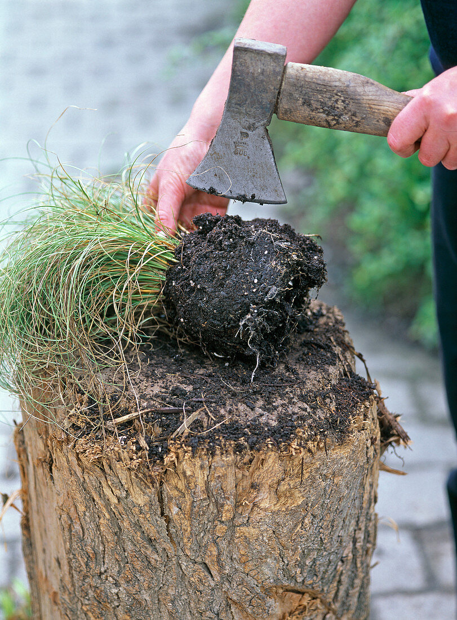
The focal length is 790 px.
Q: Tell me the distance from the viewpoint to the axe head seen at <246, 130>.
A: 78.7 cm
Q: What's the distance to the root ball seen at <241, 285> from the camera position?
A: 76.1 cm
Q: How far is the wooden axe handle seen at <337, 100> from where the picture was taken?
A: 77.7 cm
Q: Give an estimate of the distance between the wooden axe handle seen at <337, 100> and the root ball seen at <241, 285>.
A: 20.5 cm
